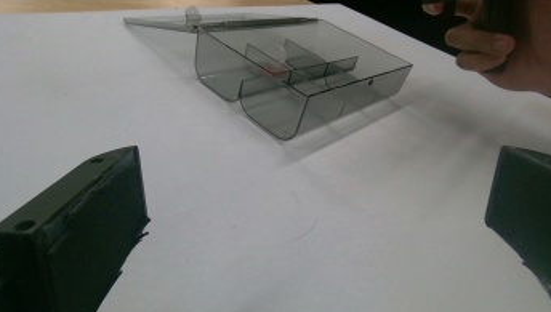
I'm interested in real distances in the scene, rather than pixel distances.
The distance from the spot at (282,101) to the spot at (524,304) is 19.3 centimeters.
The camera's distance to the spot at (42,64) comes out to 26.8 centimeters.
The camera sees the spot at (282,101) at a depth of 24.9 centimeters.
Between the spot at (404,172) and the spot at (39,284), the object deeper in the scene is the spot at (404,172).
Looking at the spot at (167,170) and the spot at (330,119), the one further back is the spot at (330,119).
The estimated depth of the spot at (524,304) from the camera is 19.8 centimeters.
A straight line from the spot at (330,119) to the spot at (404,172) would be 7.2 centimeters long.
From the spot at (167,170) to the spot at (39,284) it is 15.5 centimeters.
